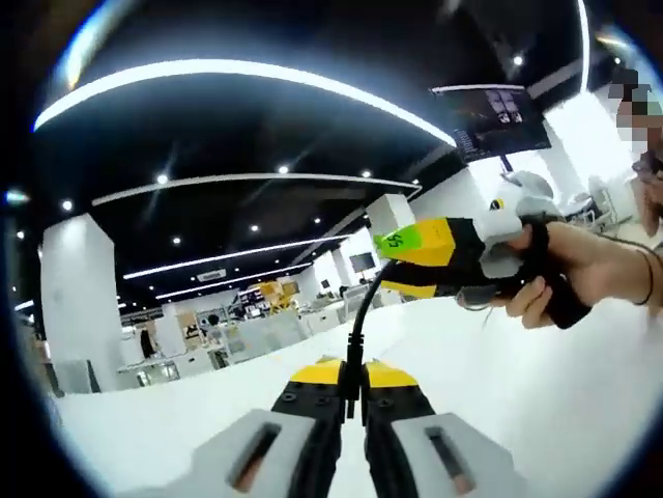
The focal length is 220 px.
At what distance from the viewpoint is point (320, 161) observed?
312.1 centimetres

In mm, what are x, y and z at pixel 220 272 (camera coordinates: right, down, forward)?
(-3412, 440, 5143)

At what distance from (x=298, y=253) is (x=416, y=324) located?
546.5cm

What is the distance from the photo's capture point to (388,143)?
316.7cm

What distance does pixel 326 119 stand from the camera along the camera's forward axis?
2.342 metres

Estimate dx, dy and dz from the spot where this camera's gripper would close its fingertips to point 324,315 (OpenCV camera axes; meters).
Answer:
(-0.274, 0.677, 2.458)

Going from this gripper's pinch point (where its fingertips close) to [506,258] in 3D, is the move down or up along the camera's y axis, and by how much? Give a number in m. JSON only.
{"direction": "up", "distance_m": 0.048}

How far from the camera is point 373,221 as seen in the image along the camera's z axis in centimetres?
497.6

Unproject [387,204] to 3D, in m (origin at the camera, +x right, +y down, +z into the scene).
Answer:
(0.867, -1.091, 4.560)

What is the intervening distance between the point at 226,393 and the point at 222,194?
3.204 metres

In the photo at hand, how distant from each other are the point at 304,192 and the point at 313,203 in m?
0.528

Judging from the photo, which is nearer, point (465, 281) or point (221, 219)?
point (465, 281)

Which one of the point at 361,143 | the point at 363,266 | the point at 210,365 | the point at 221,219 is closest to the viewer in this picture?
the point at 210,365

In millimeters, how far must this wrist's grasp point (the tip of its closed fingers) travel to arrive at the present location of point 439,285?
84

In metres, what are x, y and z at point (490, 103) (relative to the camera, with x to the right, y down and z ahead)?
(0.637, -0.679, 0.636)

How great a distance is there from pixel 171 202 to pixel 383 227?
164.27 inches

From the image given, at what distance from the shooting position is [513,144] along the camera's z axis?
66.4 centimetres

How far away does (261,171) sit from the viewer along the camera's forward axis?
2.818 meters

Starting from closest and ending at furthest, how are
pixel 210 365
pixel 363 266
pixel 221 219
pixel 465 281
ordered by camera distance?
pixel 465 281, pixel 210 365, pixel 221 219, pixel 363 266

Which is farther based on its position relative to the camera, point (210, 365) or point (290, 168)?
point (290, 168)

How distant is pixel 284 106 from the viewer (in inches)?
75.45

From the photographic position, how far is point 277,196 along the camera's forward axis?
140.84 inches

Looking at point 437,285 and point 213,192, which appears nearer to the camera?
point 437,285

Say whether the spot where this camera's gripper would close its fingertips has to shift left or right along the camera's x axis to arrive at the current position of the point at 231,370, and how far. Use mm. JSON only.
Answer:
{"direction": "left", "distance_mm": 466}

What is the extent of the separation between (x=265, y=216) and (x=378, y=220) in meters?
2.447

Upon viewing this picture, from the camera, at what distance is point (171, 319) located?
1.589 meters

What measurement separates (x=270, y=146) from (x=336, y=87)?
4.299 feet
